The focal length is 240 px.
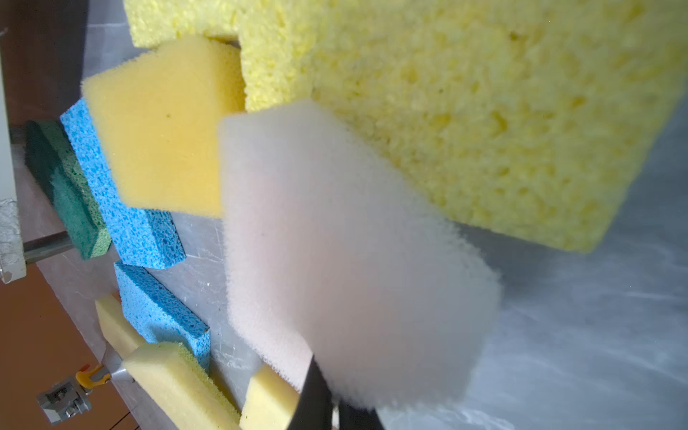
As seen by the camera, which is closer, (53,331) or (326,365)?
(326,365)

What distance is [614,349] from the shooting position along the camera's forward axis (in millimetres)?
80

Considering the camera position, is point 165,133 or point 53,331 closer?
point 165,133

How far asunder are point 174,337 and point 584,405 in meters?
0.27

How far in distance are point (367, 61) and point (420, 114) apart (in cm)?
2.2

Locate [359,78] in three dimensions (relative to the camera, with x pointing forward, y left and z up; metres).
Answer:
(0.076, -0.008, 0.038)

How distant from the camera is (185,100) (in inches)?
3.92

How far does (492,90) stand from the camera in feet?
0.20

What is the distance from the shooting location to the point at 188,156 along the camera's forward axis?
11.1 cm

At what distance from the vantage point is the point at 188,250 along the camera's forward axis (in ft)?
0.62

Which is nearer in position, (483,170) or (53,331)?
(483,170)

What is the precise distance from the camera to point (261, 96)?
3.69 inches

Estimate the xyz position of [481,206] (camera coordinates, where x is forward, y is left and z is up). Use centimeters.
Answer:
(7.1, -4.3, 0.0)

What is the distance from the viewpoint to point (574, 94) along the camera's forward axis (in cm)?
5.5

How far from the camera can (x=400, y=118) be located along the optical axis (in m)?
0.07

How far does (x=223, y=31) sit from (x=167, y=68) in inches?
1.09

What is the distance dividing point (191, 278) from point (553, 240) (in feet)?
0.75

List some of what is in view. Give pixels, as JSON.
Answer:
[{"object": "pale pink sponge", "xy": [354, 242]}]
